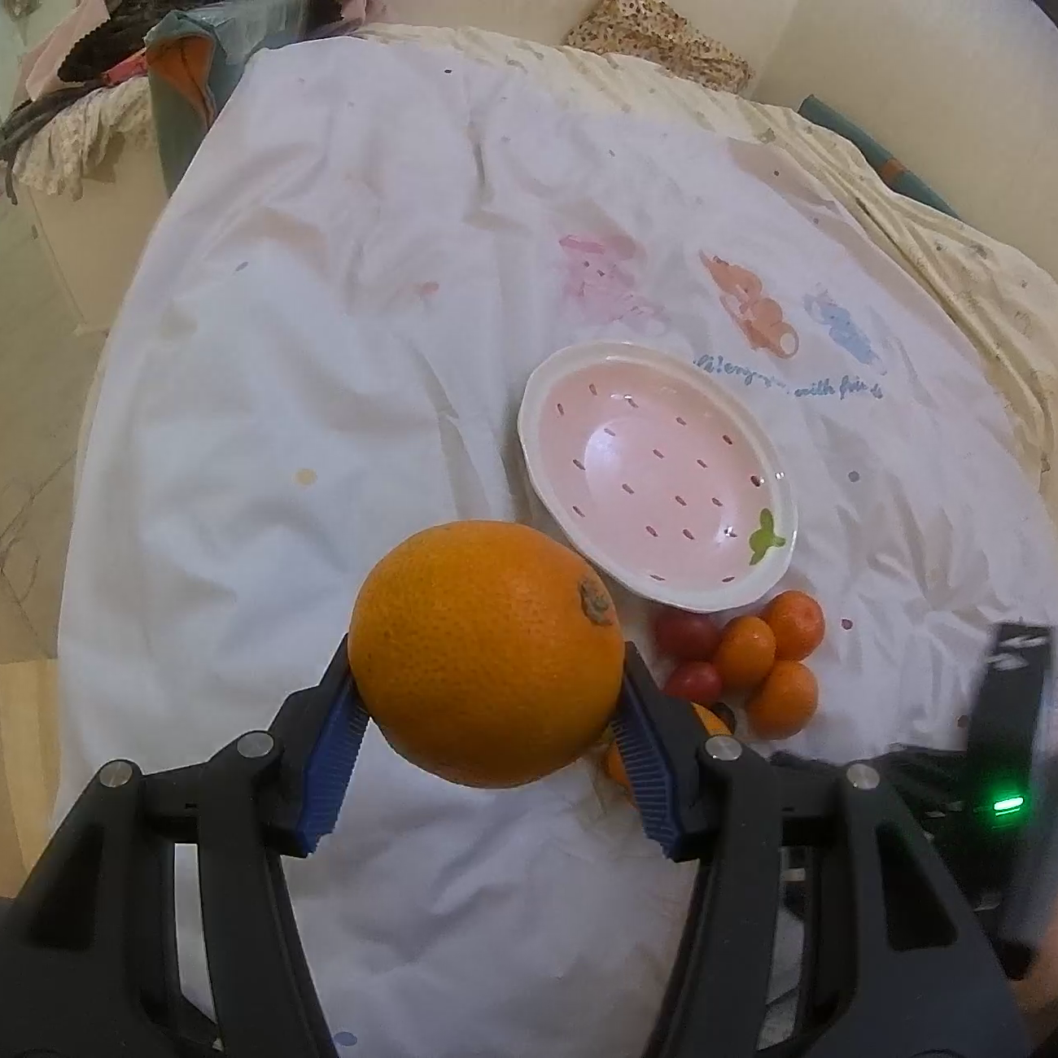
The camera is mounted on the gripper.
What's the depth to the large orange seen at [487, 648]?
It's 8.4 cm away.
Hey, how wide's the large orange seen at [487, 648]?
I'd say 5.3 cm.
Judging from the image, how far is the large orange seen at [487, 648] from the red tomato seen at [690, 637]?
About 19.9 cm, straight-line.
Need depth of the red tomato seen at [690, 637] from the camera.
Depth: 24.6 cm.
